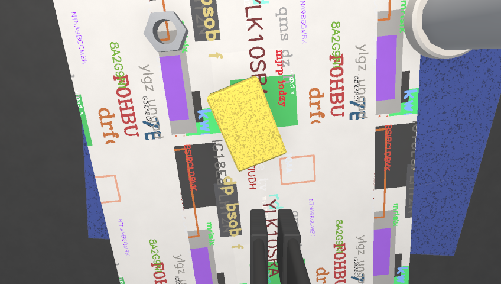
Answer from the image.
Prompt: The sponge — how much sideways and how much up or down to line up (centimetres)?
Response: left 1.2 cm and up 2.2 cm

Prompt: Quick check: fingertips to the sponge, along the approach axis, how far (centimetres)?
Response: 20.8 cm

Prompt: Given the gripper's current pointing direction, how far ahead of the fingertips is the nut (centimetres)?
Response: 21.7 cm

